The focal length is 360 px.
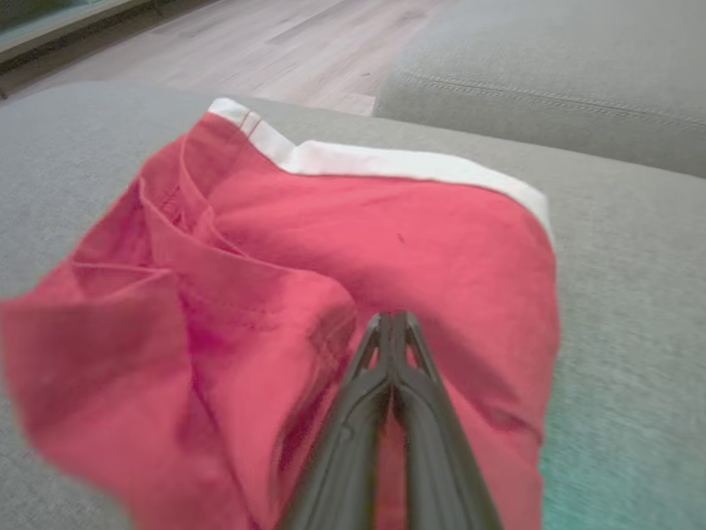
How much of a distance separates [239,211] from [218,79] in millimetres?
1628

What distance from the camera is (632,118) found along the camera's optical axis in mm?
343

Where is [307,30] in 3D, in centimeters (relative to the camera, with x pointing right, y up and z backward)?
(-21.8, 113.2, -185.5)

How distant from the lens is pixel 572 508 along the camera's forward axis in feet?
0.306

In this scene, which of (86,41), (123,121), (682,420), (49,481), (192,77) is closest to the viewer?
(682,420)

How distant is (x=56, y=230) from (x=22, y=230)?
29 mm

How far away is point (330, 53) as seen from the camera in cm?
158.6

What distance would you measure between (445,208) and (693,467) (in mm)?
113

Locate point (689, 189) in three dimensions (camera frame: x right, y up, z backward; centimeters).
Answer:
(19.6, 4.5, -19.3)

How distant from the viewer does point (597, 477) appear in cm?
9.7

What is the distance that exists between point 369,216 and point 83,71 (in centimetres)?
227.5

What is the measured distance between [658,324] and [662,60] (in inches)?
15.71

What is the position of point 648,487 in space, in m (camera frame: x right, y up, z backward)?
(0.088, -0.066, -0.093)

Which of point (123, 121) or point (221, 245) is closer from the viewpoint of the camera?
point (221, 245)

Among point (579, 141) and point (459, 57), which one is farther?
point (459, 57)

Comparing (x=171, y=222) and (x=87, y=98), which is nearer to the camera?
(x=171, y=222)

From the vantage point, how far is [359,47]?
1599 millimetres

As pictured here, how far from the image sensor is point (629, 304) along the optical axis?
0.451 ft

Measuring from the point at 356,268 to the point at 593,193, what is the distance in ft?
0.538

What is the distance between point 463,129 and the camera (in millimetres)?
428

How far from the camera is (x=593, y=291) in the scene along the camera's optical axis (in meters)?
0.144

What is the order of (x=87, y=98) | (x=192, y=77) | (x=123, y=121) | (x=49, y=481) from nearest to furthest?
(x=49, y=481), (x=123, y=121), (x=87, y=98), (x=192, y=77)

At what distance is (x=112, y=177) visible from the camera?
10.66 inches
